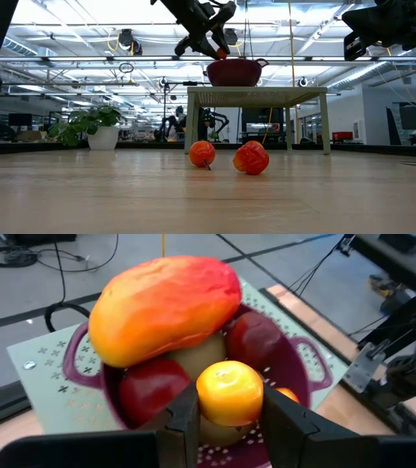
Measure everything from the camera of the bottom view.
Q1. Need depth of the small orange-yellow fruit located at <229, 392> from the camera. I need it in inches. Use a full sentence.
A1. The small orange-yellow fruit located at <229, 392> lies at roughly 3.4 inches from the camera.

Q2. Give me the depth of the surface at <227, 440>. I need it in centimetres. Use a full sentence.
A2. Seen from the camera, the surface at <227, 440> lies at a depth of 15.4 centimetres.

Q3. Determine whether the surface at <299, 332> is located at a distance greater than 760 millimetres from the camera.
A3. no

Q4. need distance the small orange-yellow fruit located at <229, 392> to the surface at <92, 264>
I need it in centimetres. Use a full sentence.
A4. Going straight from the small orange-yellow fruit located at <229, 392> to the surface at <92, 264> covers 219.1 centimetres.

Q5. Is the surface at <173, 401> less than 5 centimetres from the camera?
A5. no

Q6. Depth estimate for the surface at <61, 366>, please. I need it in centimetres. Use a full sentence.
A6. The surface at <61, 366> appears at a camera distance of 19.3 centimetres.

